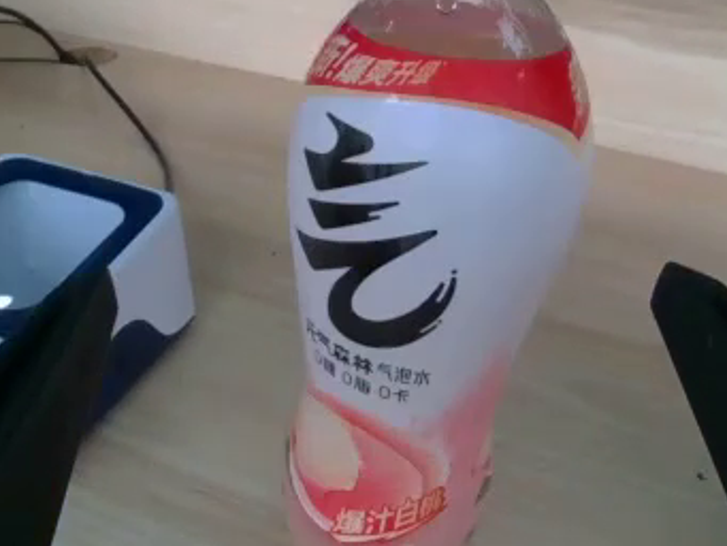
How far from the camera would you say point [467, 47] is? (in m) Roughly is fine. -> 0.12 m
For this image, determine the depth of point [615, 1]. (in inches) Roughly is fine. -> 18 in
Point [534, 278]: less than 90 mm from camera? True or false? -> false
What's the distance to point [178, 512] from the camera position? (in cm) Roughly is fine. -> 25 cm
